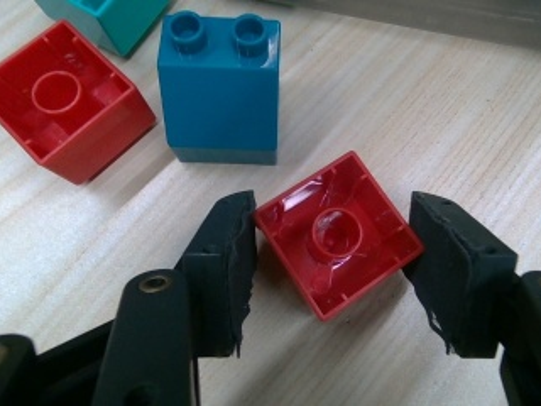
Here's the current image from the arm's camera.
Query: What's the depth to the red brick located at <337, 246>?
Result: ~8.8 cm
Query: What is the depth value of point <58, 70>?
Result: ~11.3 cm
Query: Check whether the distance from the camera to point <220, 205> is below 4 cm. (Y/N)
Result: N
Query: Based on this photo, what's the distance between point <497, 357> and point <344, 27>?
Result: ~12.1 cm
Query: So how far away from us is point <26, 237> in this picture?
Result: ~11.8 cm
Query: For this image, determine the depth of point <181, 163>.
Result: ~12.2 cm
